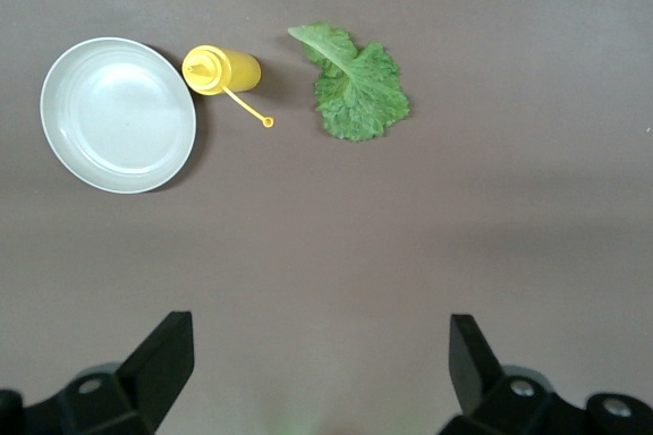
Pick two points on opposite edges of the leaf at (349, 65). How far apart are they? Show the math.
Real size ≈ 14.2 cm
Endpoints: (336, 27), (375, 136)
Size in pixels = √((375 - 336)² + (136 - 27)²) = 116 px
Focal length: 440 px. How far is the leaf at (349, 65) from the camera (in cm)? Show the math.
Depth = focal length · real size / size in pixels = 440 · 14.2 / 116 = 53.9 cm
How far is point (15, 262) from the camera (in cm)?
62.1
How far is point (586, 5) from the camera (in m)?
0.533
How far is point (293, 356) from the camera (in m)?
0.644
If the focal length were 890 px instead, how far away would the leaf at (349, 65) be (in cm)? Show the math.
Depth = focal length · real size / size in pixels = 890 · 14.2 / 116 = 108.9 cm
